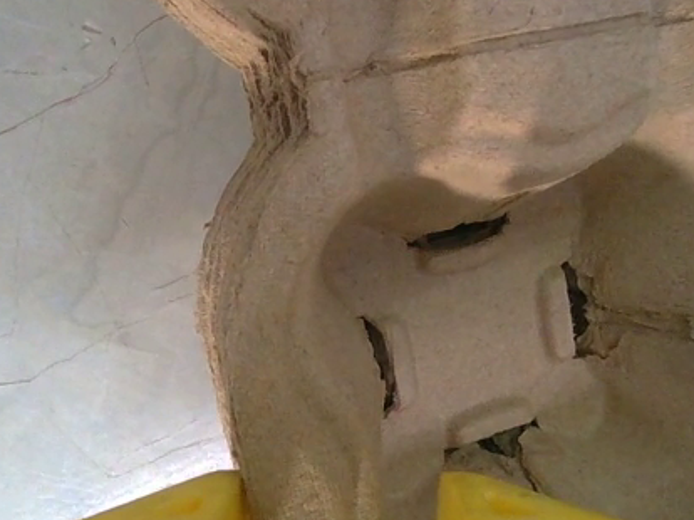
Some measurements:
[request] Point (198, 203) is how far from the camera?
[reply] 15.9 cm
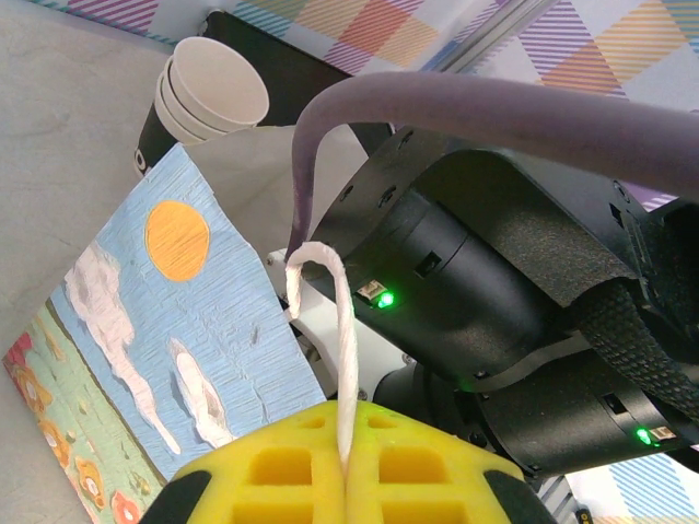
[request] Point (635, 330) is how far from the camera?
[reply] 9.4 cm
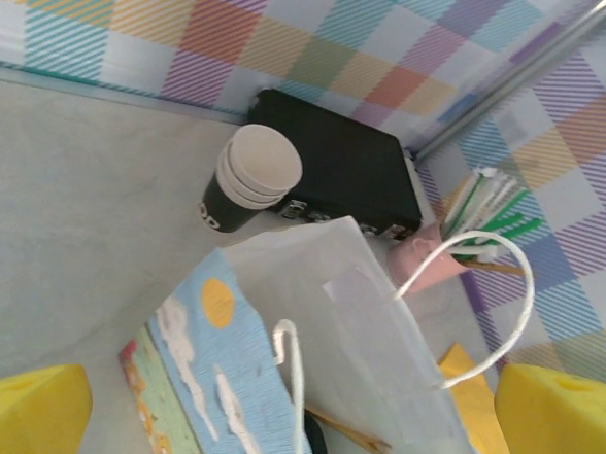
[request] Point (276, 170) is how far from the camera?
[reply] 45.7 cm
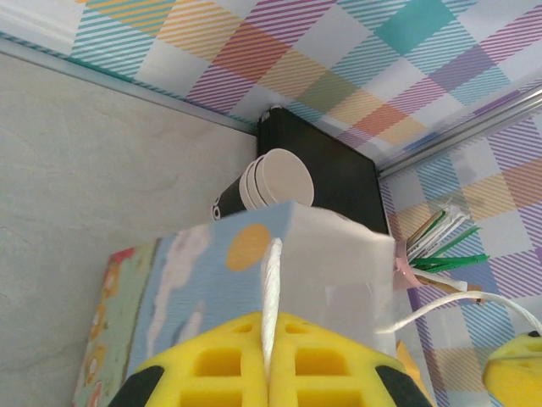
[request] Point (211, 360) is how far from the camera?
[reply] 7.1 cm
